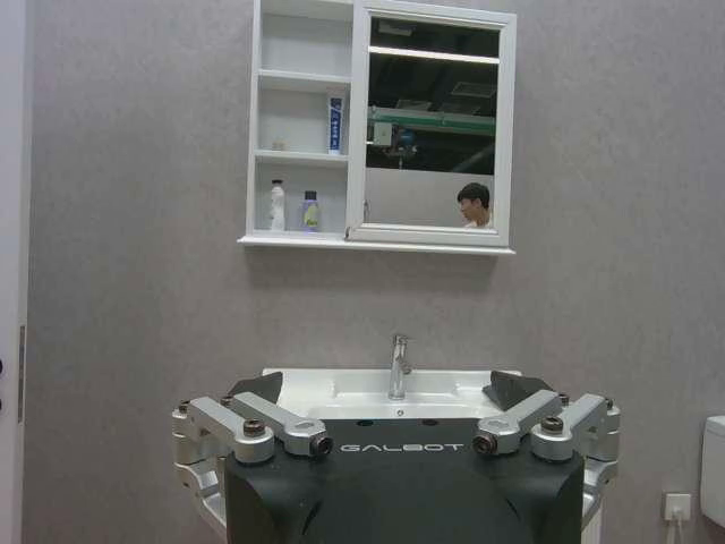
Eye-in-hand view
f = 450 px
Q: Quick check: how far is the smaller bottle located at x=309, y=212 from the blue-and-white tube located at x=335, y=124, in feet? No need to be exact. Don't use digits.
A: One foot
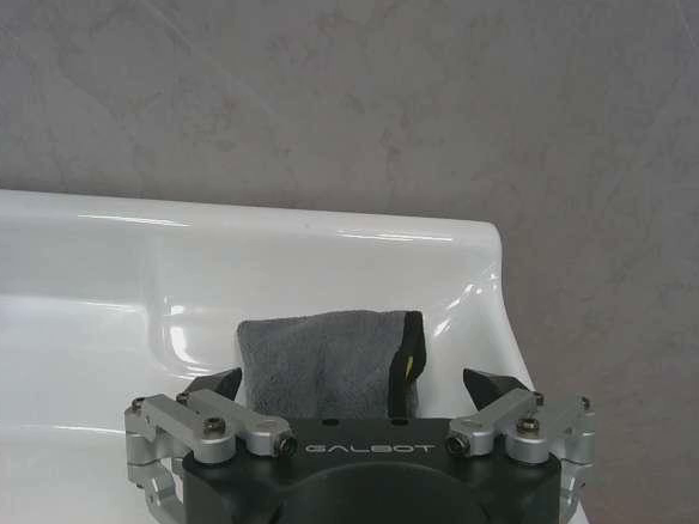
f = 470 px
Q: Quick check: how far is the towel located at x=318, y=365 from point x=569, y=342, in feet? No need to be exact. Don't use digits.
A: One foot
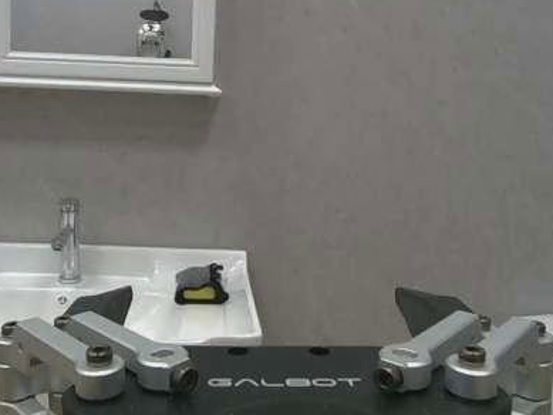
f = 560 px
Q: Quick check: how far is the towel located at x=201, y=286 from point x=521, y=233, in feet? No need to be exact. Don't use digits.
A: Three feet
